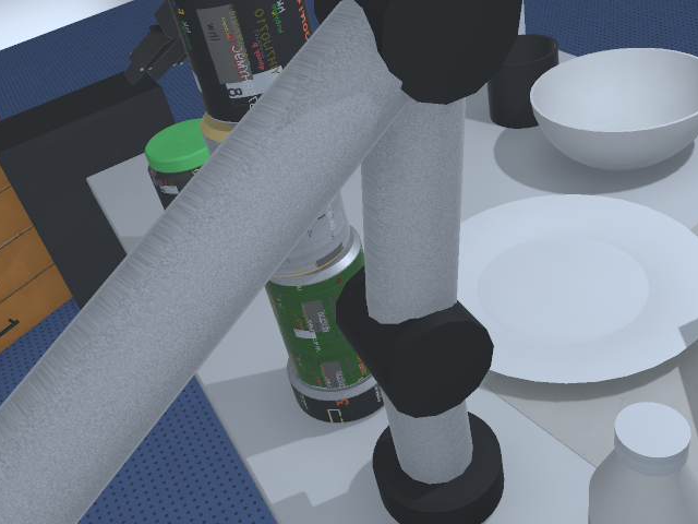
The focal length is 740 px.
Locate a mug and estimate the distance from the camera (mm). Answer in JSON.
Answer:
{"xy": [520, 80], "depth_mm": 828}

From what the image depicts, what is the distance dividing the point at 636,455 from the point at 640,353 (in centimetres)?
25.3

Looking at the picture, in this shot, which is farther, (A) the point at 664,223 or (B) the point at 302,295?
(A) the point at 664,223

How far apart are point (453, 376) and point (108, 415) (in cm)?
20.5

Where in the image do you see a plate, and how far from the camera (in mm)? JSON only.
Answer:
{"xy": [585, 286], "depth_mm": 633}

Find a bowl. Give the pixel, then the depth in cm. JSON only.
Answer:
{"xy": [626, 104], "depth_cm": 82.1}

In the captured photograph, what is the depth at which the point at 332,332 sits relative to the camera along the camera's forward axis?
1.689 feet

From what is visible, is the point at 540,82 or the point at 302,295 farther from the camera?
the point at 540,82

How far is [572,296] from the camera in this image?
627mm

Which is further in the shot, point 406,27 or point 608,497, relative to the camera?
point 608,497

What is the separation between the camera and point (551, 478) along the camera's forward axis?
50.2cm

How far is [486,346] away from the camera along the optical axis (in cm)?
40.7

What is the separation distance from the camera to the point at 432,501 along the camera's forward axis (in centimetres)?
46.5

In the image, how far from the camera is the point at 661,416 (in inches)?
13.01

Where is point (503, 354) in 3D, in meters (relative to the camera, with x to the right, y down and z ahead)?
(0.119, 0.071, 0.580)

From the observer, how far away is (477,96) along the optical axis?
0.948 m

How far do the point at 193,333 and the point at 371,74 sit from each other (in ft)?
0.400

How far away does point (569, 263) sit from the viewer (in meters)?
0.660

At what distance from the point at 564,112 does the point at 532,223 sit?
180mm

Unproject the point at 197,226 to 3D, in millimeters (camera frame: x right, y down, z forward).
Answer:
(-56, -13, 274)
